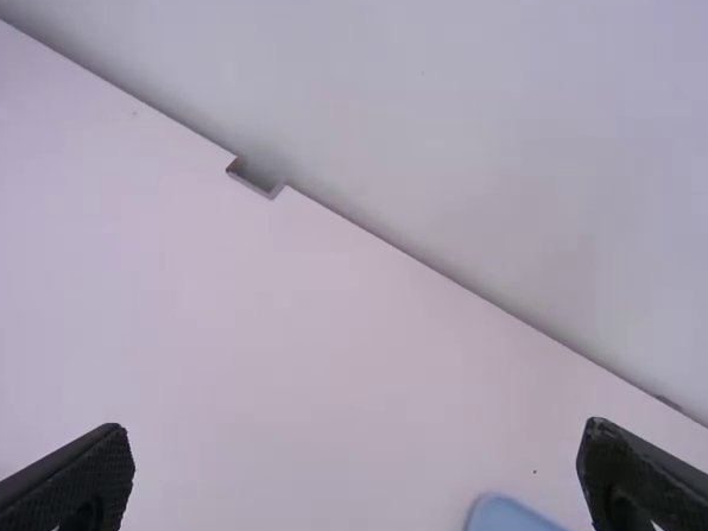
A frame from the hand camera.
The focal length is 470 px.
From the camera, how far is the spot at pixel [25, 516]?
I'd estimate 6.5 cm.
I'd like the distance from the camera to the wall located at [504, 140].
About 42.1 cm from the camera.
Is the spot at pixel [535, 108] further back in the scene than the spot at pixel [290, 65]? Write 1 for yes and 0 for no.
0
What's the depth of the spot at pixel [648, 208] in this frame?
Close to 40.8 cm.
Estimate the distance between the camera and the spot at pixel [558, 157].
41.0 cm from the camera.
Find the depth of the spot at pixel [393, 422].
44.1 cm from the camera.
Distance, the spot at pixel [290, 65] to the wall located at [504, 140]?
approx 21.7 cm
